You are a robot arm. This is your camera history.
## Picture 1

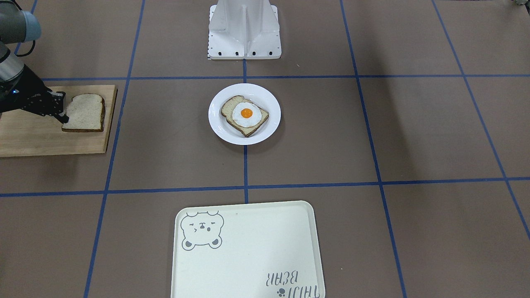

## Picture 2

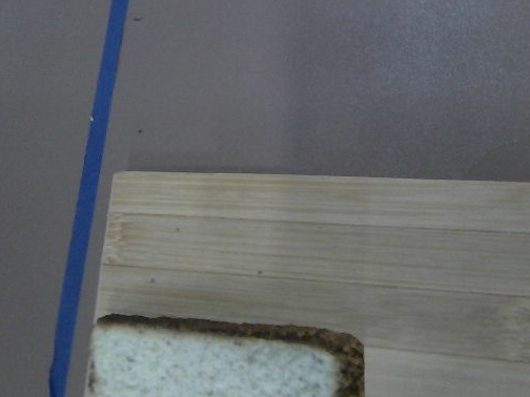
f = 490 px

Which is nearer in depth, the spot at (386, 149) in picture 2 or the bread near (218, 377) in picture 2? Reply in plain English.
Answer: That's the bread near (218, 377) in picture 2.
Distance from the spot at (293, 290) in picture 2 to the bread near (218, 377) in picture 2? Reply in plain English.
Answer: It's about 2.0 in.
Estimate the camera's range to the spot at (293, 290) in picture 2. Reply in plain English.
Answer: Roughly 7.7 in from the viewpoint.
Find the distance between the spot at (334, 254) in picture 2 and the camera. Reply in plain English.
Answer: Close to 7.6 in.
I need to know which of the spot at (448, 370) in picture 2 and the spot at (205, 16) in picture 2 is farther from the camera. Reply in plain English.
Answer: Looks like the spot at (205, 16) in picture 2.
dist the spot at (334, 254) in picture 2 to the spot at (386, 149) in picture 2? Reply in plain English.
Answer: roughly 2.2 in
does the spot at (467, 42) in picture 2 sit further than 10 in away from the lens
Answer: No.
